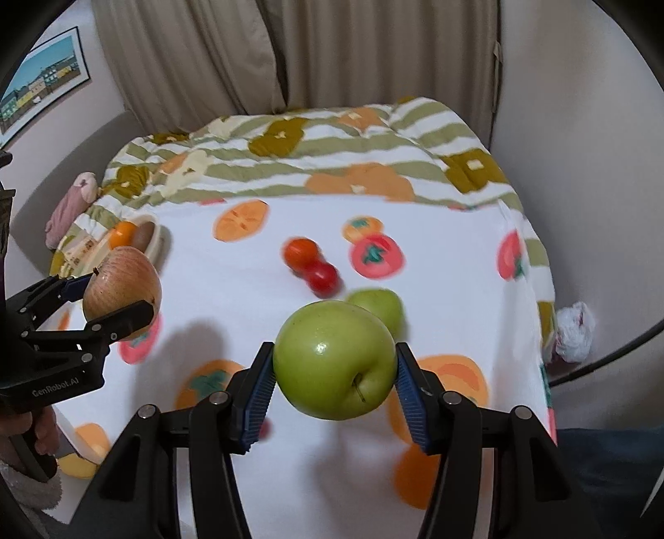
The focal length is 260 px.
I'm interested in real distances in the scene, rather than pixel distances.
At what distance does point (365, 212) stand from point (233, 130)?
1087mm

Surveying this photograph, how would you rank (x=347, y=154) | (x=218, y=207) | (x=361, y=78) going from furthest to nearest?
(x=361, y=78) → (x=347, y=154) → (x=218, y=207)

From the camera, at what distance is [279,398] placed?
0.197 meters

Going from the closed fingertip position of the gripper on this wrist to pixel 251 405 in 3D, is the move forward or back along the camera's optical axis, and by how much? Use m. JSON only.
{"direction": "back", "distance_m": 0.058}

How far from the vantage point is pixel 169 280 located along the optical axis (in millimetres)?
288

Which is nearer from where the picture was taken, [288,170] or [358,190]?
[358,190]

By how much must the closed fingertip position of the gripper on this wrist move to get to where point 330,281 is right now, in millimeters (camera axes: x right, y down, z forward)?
(-3, -39, 106)

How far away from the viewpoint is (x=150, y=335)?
24.4cm

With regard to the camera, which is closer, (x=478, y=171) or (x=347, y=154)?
(x=478, y=171)

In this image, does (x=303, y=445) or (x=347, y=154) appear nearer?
(x=303, y=445)

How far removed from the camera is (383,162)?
66.2cm

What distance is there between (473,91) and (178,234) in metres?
1.360

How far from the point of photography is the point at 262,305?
0.252 metres

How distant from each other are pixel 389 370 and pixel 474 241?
0.239m

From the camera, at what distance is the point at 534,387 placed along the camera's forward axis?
12.2 centimetres

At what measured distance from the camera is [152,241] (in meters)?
0.292

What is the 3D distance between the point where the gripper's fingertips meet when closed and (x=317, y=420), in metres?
0.093

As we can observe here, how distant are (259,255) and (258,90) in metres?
1.113

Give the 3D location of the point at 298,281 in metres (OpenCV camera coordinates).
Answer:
(-0.036, -0.002, 0.264)

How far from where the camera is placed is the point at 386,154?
667 mm

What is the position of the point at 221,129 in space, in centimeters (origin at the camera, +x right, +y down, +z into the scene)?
(-56.8, -79.3, 104.1)

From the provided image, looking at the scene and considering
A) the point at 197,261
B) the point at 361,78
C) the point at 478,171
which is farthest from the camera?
the point at 361,78

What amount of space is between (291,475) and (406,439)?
0.095m

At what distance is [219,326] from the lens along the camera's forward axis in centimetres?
24.2

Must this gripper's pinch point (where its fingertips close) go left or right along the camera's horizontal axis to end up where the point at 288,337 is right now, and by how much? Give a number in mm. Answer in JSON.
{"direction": "left", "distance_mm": 19}

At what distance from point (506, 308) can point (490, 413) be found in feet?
0.590

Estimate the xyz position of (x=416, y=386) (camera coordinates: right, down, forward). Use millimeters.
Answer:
(29, 36, 80)
